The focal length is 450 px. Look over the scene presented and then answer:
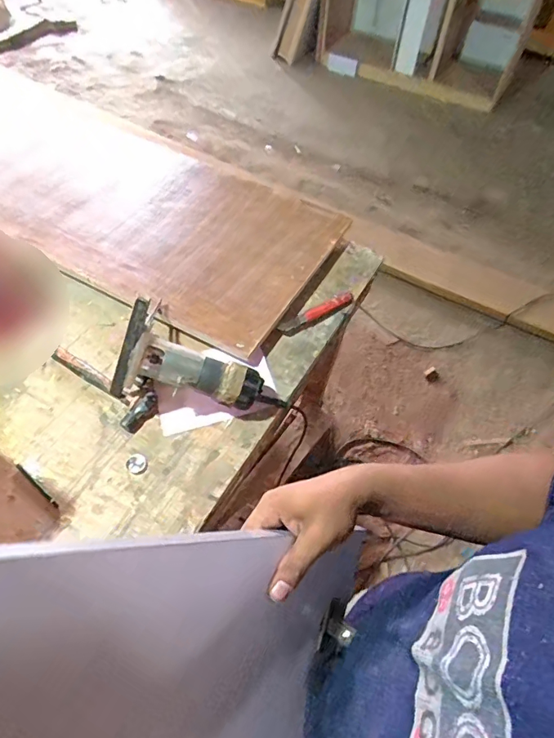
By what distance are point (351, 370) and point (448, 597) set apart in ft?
5.263

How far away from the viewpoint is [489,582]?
300 mm

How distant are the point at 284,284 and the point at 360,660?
0.750 meters

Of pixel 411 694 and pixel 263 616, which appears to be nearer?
pixel 411 694

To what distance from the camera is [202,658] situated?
388mm

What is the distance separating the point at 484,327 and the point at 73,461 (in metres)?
1.923

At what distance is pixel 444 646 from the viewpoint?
1.011 feet

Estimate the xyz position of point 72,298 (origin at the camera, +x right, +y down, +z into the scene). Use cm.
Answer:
(-44.6, -15.4, 99.0)

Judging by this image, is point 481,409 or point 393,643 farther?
point 481,409

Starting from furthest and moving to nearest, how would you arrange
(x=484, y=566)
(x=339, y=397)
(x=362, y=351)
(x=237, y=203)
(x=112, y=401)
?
(x=362, y=351)
(x=339, y=397)
(x=237, y=203)
(x=112, y=401)
(x=484, y=566)

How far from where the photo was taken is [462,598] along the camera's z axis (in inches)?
12.50

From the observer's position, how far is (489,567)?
0.312 metres

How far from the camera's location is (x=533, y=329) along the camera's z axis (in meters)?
2.099

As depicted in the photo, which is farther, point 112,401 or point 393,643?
point 112,401

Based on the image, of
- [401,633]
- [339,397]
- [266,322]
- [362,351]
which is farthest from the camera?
[362,351]

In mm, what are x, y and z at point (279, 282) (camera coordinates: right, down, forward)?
(6, -192, 1006)

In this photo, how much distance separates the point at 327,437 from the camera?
1.553 meters

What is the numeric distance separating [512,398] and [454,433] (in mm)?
303

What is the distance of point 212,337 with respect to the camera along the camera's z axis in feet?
2.905

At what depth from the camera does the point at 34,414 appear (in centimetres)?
81.2

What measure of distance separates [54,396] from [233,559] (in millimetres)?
595

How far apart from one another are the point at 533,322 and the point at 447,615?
6.925ft

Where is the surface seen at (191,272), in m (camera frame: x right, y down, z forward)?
(-0.187, -0.212, 0.995)
